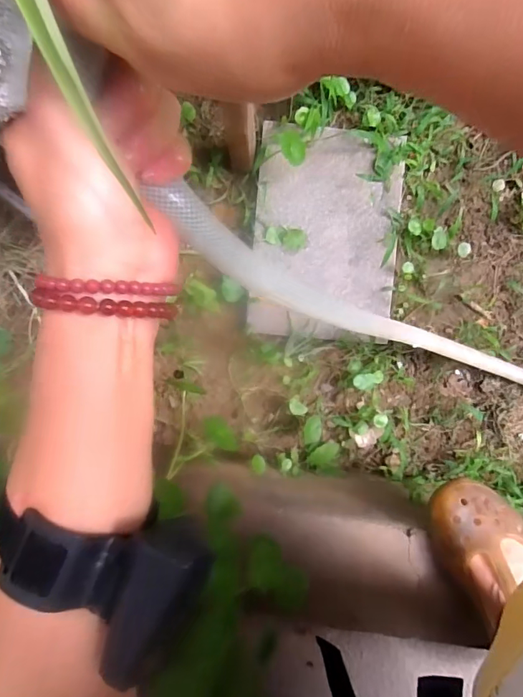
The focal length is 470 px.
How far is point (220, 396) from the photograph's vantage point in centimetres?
70.1

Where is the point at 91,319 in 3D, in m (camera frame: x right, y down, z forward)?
(-0.074, -0.012, 0.205)

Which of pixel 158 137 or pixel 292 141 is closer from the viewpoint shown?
pixel 158 137

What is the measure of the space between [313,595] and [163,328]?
0.411m

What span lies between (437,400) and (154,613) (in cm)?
57.5

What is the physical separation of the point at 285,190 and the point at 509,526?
507mm

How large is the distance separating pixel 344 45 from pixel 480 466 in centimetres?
64.6

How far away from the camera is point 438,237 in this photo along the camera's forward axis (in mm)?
641

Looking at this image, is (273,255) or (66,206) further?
(273,255)

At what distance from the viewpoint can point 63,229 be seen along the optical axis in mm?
194

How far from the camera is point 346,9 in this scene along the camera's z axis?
10.7cm

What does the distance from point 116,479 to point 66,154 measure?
0.142 metres

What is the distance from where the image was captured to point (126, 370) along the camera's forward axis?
221mm

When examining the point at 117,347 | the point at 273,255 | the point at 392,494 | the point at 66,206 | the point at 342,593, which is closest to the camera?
the point at 66,206

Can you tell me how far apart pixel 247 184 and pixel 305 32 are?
57.4 centimetres

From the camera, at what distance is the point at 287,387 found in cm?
69.0

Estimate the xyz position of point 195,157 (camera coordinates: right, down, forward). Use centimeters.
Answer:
(-9.7, -28.2, 69.9)

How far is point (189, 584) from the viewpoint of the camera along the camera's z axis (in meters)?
0.204

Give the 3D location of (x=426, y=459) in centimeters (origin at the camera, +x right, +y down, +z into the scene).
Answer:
(24.9, 16.8, 68.8)

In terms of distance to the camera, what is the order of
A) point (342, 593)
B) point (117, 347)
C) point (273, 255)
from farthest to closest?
point (273, 255)
point (342, 593)
point (117, 347)

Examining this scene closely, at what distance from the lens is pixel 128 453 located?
8.90 inches

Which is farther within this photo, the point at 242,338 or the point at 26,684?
the point at 242,338

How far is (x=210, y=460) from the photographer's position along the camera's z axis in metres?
0.670
